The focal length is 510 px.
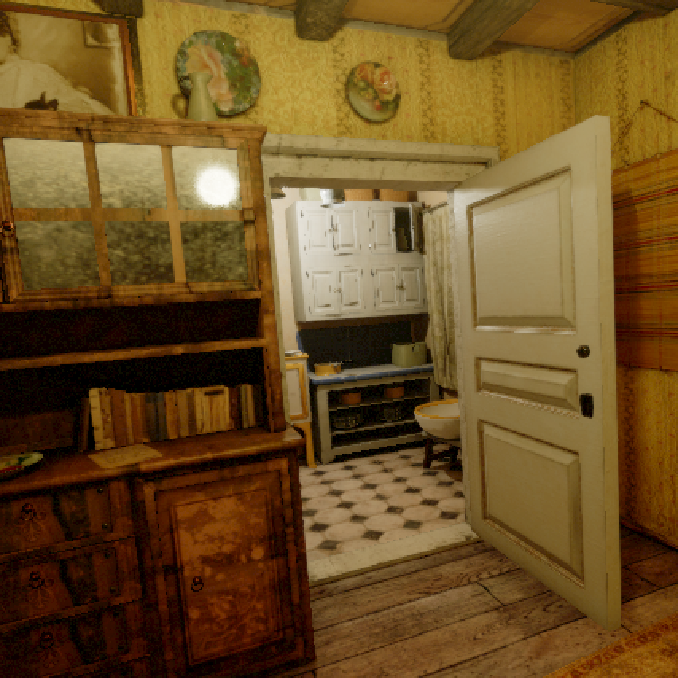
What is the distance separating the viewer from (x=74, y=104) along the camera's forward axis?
2.35 meters

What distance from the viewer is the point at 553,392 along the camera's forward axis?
2.22 m

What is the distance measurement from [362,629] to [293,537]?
64 centimetres

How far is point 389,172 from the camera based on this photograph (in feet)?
8.95

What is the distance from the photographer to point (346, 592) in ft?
8.51

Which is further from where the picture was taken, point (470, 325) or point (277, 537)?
point (470, 325)

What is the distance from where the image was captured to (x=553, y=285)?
2.17 meters

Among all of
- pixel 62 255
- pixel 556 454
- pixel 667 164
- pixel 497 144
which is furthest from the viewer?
pixel 497 144

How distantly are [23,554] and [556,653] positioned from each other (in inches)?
79.8

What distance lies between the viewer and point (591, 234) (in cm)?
193

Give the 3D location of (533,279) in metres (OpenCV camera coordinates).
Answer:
(0.91, -0.27, 2.30)

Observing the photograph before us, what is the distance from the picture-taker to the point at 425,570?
8.90 ft

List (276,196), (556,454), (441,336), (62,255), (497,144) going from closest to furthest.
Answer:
(62,255)
(556,454)
(497,144)
(276,196)
(441,336)

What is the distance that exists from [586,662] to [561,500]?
2.11 ft

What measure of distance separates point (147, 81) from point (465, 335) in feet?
6.63

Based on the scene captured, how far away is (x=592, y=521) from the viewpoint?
6.69 ft

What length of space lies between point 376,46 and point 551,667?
3.01 m

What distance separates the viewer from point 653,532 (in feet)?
8.95

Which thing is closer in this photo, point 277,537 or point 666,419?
point 277,537

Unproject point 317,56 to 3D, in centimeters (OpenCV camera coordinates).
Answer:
(-9, -141, 264)

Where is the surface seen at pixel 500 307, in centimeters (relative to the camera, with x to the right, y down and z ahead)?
(85, -16, 257)

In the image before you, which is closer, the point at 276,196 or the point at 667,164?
the point at 667,164

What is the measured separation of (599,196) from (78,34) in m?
2.27
